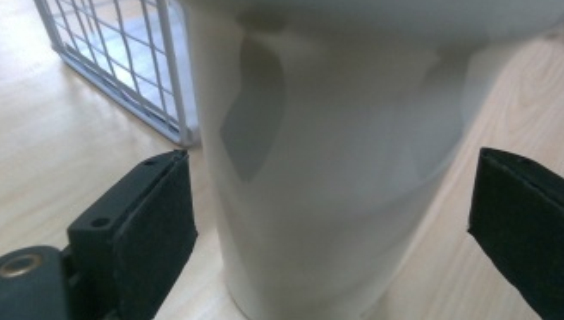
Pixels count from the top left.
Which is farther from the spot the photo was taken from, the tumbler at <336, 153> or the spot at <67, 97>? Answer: The spot at <67, 97> is farther.
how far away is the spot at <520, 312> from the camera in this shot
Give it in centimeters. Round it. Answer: Estimated at 17 centimeters.
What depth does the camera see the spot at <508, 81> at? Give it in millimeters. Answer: Approximately 318 millimeters.
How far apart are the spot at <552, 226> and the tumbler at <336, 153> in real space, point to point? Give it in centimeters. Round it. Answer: Close to 5 centimeters.
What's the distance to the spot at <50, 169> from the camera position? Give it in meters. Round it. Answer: I'd estimate 0.23 meters.
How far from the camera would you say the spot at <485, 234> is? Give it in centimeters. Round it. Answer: About 9 centimeters.
